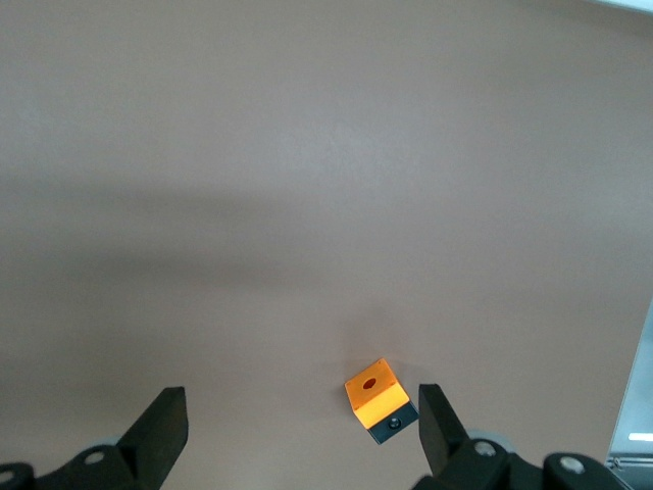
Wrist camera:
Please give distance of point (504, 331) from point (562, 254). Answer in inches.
About 5.7 inches.
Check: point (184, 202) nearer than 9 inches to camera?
Nope.
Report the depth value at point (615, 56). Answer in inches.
About 21.2 inches.
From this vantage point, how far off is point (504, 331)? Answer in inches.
About 23.6 inches.
